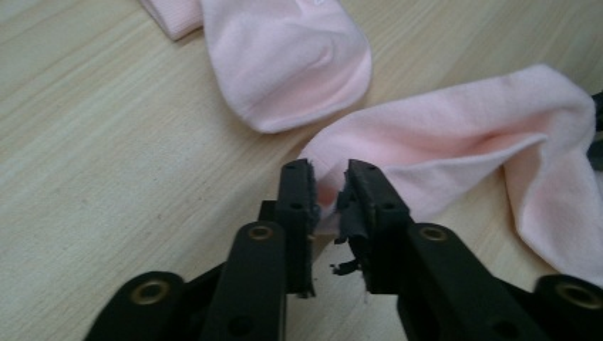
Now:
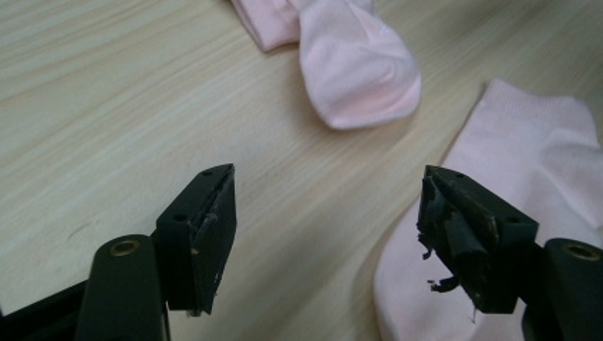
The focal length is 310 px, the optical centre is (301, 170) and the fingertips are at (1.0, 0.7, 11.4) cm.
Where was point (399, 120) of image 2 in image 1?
[345, 111]
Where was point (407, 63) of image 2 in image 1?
[350, 37]
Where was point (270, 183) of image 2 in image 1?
[193, 211]
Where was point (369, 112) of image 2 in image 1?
[305, 107]
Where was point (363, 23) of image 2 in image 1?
out of view
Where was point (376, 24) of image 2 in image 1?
out of view
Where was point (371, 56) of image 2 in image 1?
[304, 34]
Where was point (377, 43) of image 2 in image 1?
[312, 15]
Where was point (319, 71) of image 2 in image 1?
[235, 63]
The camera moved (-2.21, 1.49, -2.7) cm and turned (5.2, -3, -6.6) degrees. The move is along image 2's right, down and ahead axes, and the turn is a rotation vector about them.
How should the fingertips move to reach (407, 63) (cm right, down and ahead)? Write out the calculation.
In image 1: (350, 37)
Lens distortion: small
Corrected for the turn = (350, 37) rotated by (-5.2, 3, 6.6) degrees = (378, 75)
Disparity in x = 378 - 407 = -29 px
Pixels from centre = 378 - 301 = 77 px
Depth = (focal length * move right - pixels from centre * move ahead) / disparity = (310 * (-2.21) - 77 * (-2.7)) / (-29) = (-685.1 - (-207.9)) / (-29) = -477.2 / (-29) = 16.5 cm
Right of the camera = (x - centre x) * depth / focal length = (407 - 301) * 16.5 / 310 = 5.6 cm
Down from the camera = (y - centre y) * depth / focal length = (63 - 170) * 16.5 / 310 = -5.7 cm
Offset = (right, down, depth) - fingertips = (5.6, -5.7, 16.5) - (1.0, 0.7, 11.4) = (4.6, -6.4, 5.1) cm
Between the fingers? no
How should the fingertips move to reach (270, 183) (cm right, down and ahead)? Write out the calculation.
In image 1: (193, 211)
Lens distortion: small
Corrected for the turn = (193, 211) rotated by (-5.2, 3, 6.6) degrees = (204, 227)
Disparity in x = 204 - 270 = -66 px
Pixels from centre = 204 - 301 = -97 px
Depth = (focal length * move right - pixels from centre * move ahead) / disparity = (310 * (-2.21) - (-97) * (-2.7)) / (-66) = (-685.1 - 261.9) / (-66) = -947 / (-66) = 14.3 cm
Right of the camera = (x - centre x) * depth / focal length = (270 - 301) * 14.3 / 310 = -1.4 cm
Down from the camera = (y - centre y) * depth / focal length = (183 - 170) * 14.3 / 310 = 0.6 cm
Offset = (right, down, depth) - fingertips = (-1.4, 0.6, 14.3) - (1.0, 0.7, 11.4) = (-2.4, -0.1, 2.9) cm
Between the fingers? no
